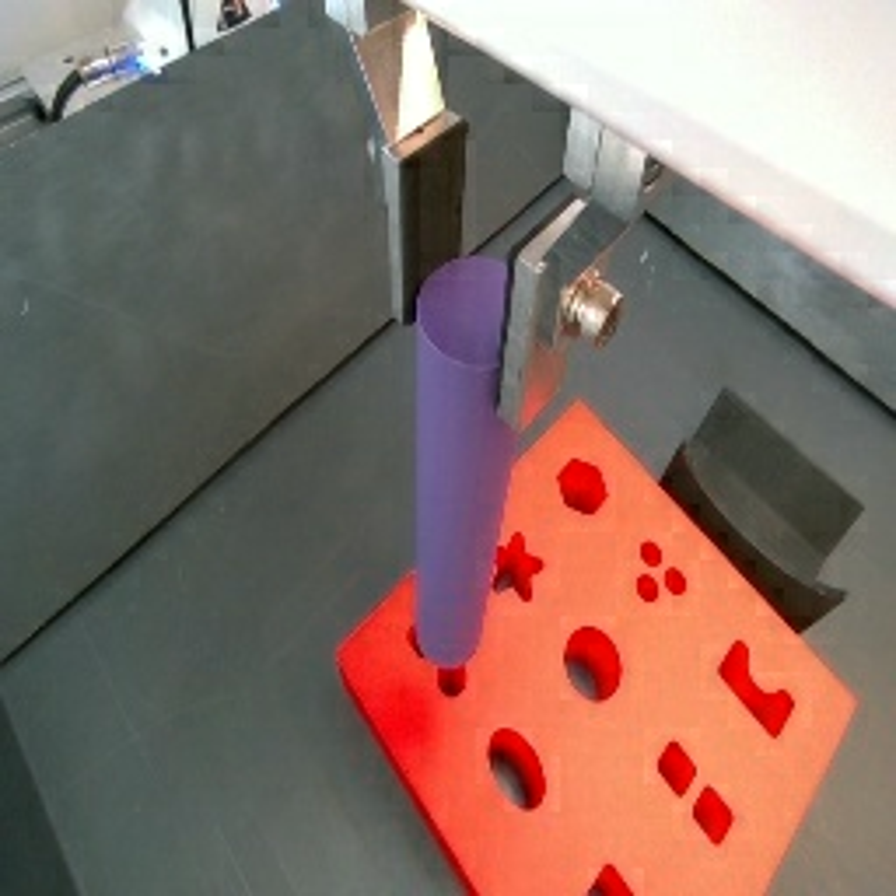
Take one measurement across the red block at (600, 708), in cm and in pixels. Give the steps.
Physical span ≈ 23.3 cm
Endpoints: (447, 850), (744, 578)
Apparent span = √((744 - 447)² + (850 - 578)²) = 403 px
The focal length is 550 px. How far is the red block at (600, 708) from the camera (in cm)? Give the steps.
Depth = focal length · physical span / apparent span = 550 · 23.3 / 403 = 31.8 cm
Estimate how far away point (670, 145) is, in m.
0.070
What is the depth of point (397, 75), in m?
0.130
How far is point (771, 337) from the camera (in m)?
0.514
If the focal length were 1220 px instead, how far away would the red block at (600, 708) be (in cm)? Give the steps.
Depth = focal length · physical span / apparent span = 1220 · 23.3 / 403 = 70.5 cm
